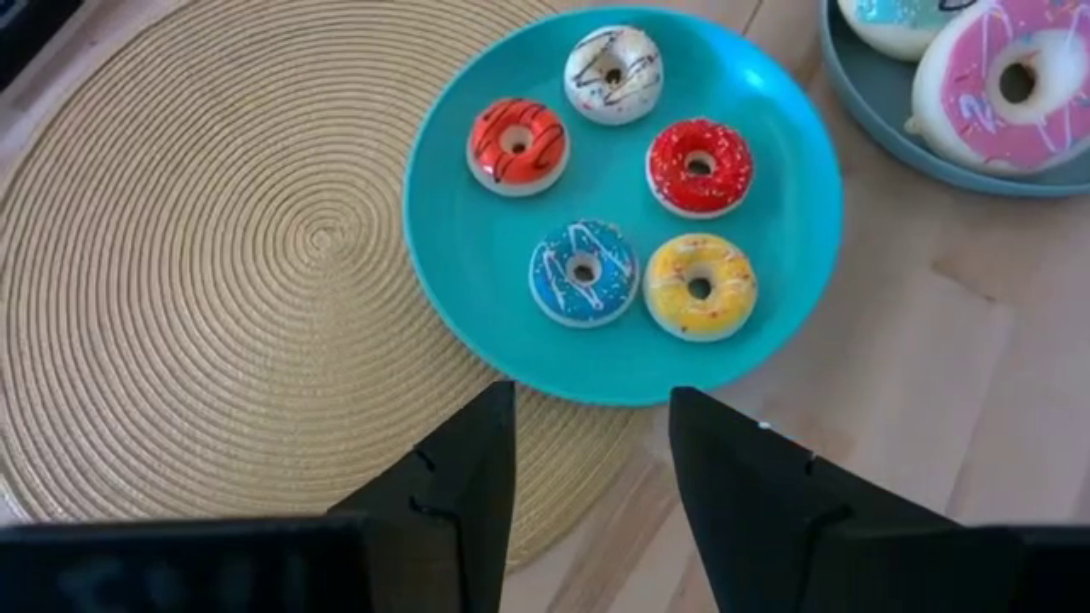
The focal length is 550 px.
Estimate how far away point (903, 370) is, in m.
0.25
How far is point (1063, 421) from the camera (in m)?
0.24
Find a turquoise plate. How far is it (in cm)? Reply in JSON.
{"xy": [460, 256], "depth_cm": 26.0}
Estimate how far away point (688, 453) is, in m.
0.10
